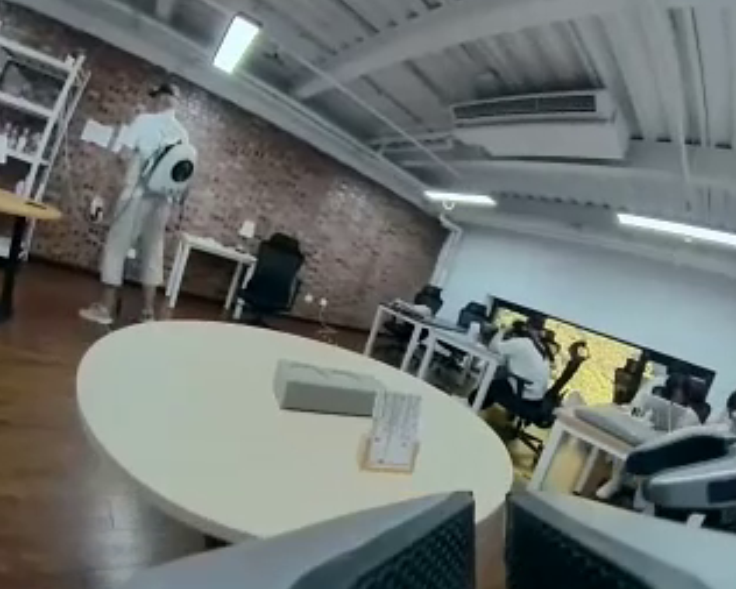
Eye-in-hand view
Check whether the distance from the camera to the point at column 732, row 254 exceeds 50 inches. yes
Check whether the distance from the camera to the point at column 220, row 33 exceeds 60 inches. yes
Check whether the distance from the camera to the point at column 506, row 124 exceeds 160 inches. no
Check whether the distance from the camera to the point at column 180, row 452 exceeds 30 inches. no
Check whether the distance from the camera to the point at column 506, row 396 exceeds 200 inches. no
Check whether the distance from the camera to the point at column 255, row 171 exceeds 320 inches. no
